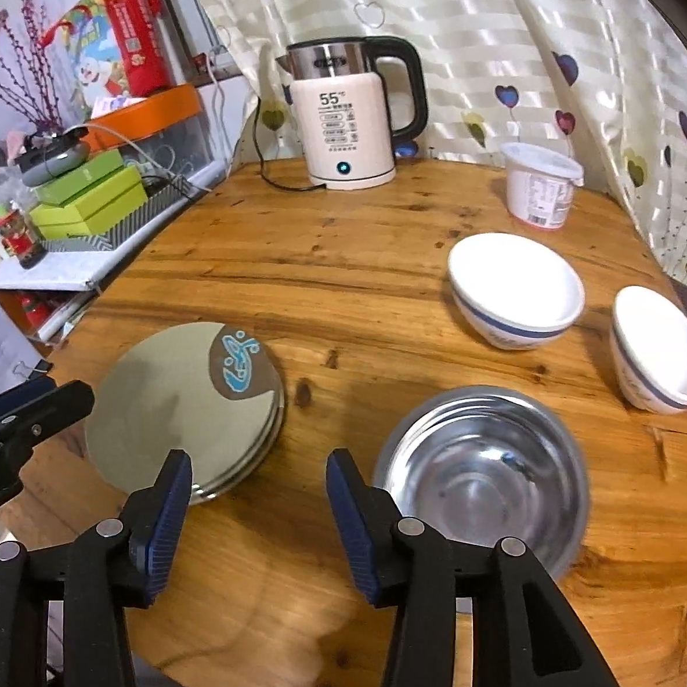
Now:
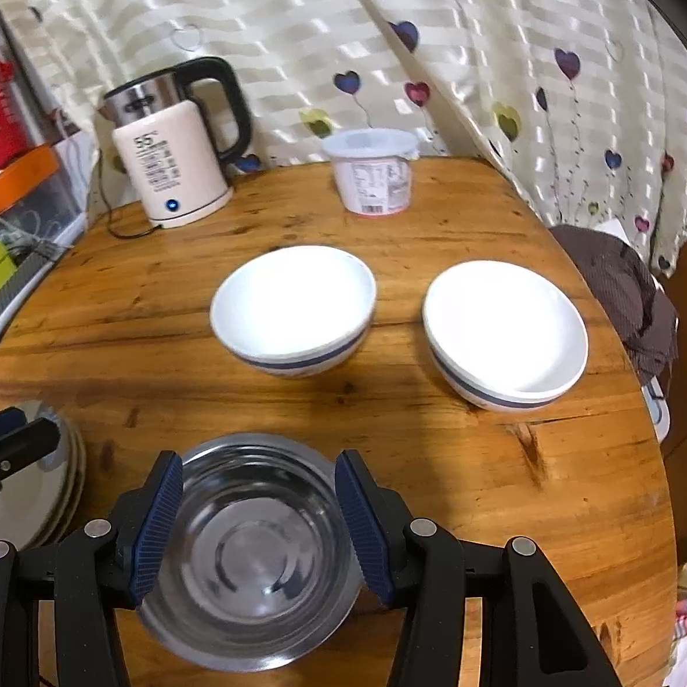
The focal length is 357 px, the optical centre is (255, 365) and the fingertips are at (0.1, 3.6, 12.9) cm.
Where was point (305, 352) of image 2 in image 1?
[527, 326]
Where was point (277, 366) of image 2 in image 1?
[508, 329]
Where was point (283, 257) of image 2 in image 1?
[500, 240]
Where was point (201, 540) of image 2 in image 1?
[428, 489]
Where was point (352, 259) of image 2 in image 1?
[559, 258]
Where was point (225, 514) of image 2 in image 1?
[451, 465]
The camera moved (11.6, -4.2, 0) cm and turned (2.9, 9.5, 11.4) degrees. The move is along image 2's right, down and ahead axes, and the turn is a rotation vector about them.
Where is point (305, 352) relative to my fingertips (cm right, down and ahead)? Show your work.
In image 1: (527, 326)
Lens distortion: too large to triangulate
Estimated depth ~ 19.9 cm
Right of the camera = (x - centre x) * depth / focal length = (305 - 255) * 19.9 / 357 = 2.8 cm
Down from the camera = (y - centre y) * depth / focal length = (352 - 365) * 19.9 / 357 = -0.7 cm
From the fingertips = (right, down, depth) - fingertips = (2.8, -0.7, 19.9) - (0.1, 3.6, 12.9) = (2.7, -4.3, 7.0) cm
If I closed now, would that point be between the fingertips? no
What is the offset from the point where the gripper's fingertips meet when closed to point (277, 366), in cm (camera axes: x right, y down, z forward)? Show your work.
In image 1: (508, 329)
Lens distortion: too large to triangulate
Estimated depth ~ 21.0 cm
Right of the camera = (x - centre x) * depth / focal length = (277 - 255) * 21.0 / 357 = 1.3 cm
Down from the camera = (y - centre y) * depth / focal length = (366 - 365) * 21.0 / 357 = 0.1 cm
From the fingertips = (right, down, depth) - fingertips = (1.3, 0.1, 21.0) - (0.1, 3.6, 12.9) = (1.2, -3.5, 8.1) cm
If I closed now, would that point be between the fingertips? no
